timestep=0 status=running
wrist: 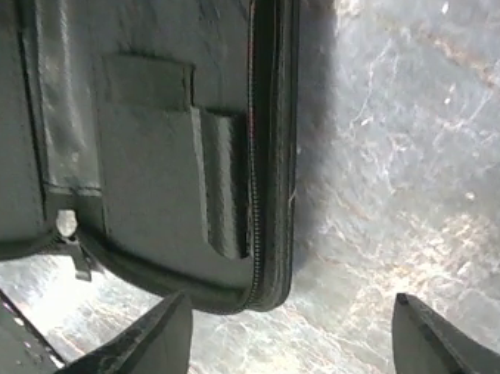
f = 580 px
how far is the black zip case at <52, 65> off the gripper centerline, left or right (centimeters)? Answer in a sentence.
Measured left/right from the fingertips, the black zip case at <52, 65> sits 9.9 cm to the left.
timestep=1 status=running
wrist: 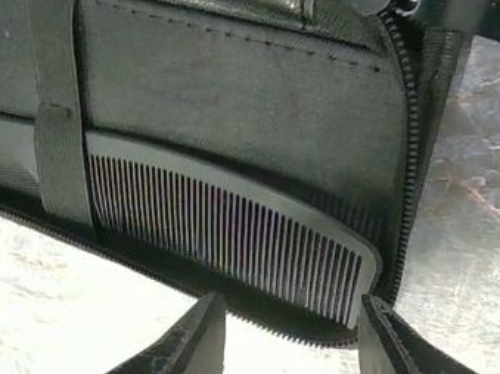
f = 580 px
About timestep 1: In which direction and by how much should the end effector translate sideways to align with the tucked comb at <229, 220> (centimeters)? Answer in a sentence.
The lateral shift required before the jaws line up with the tucked comb at <229, 220> is 1.8 cm to the left.
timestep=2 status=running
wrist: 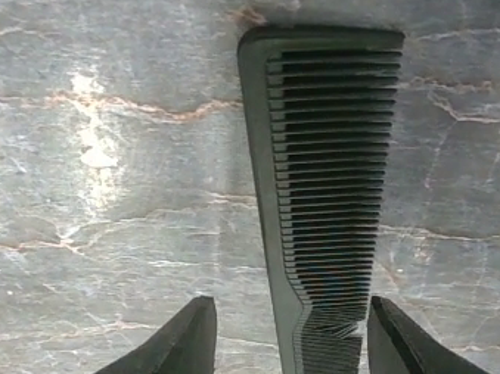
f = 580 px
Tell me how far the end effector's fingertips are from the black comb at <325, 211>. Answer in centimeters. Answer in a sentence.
The distance separating the black comb at <325, 211> from the fingertips is 2.9 cm.
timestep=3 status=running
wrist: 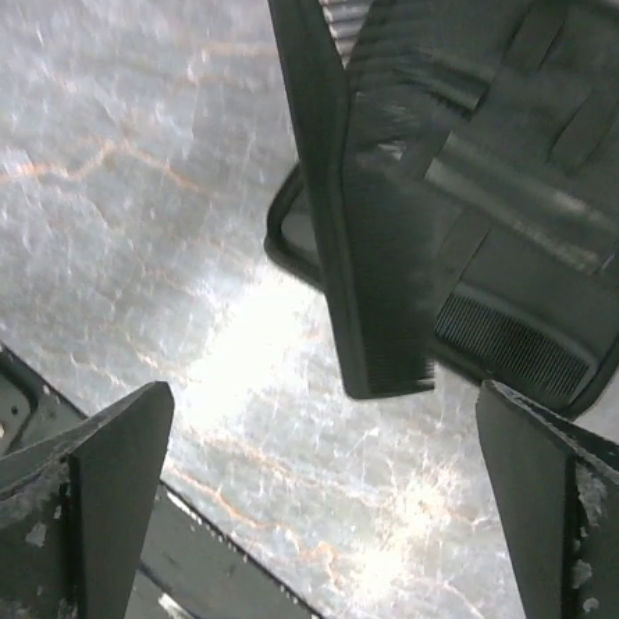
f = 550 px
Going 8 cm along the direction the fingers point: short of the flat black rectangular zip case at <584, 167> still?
yes
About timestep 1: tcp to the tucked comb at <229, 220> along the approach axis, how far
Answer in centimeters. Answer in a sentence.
The along-axis distance from the fingertips to the tucked comb at <229, 220> works out to 2.7 cm.
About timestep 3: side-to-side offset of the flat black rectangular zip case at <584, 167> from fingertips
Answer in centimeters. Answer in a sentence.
Measured left/right from the fingertips, the flat black rectangular zip case at <584, 167> sits 14.2 cm to the right.
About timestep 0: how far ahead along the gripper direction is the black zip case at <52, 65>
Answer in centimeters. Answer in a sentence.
The gripper's remaining advance to be level with the black zip case at <52, 65> is 12.4 cm.
